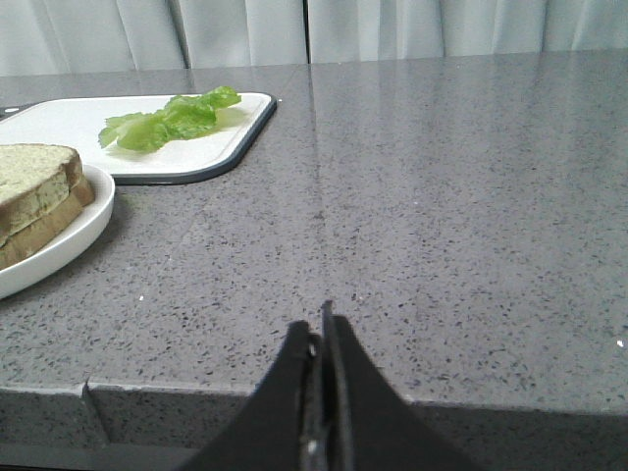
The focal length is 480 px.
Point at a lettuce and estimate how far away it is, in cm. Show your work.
Position in the image: (188, 117)
Opposite edges: (100, 143), (241, 99)
Span in the image = √((241 − 100)² + (143 − 99)²) = 148 px
Actual span ≈ 14.6 cm
Distance = focal length × actual span ÷ span in the image = 480 × 14.6 ÷ 148 = 47.4 cm
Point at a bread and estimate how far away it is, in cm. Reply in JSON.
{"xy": [46, 190], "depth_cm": 30.4}
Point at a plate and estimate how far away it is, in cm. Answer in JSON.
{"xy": [85, 228], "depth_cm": 28.8}
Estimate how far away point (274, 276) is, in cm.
26.4
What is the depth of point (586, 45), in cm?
67.5
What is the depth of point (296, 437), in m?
0.069
